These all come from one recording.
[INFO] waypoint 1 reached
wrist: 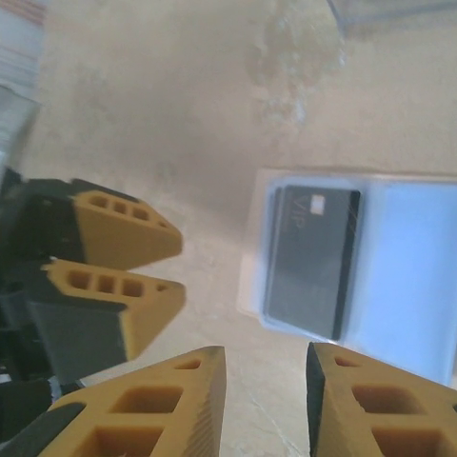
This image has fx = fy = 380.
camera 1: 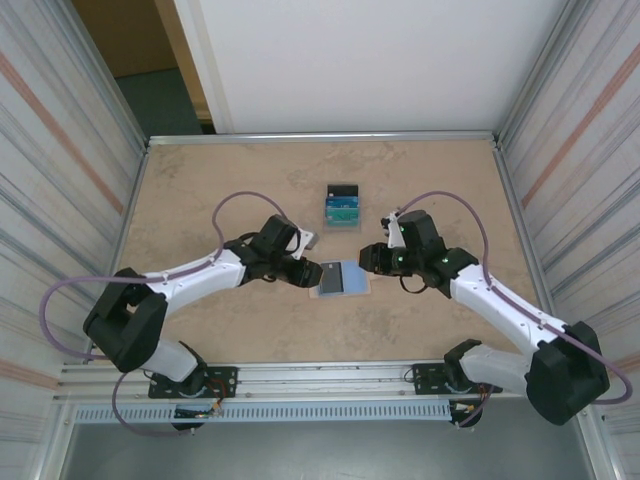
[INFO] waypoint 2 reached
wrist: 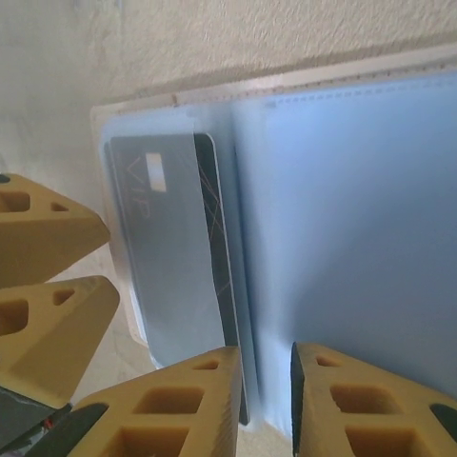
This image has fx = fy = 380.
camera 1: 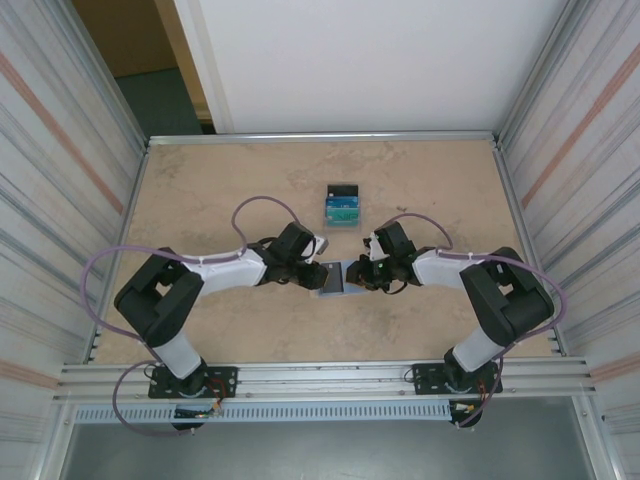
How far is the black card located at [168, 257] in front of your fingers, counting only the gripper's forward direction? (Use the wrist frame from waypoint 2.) Roughly 3.0 cm
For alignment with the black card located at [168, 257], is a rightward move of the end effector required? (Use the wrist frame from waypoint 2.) No
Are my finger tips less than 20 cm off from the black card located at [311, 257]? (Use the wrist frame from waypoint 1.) Yes
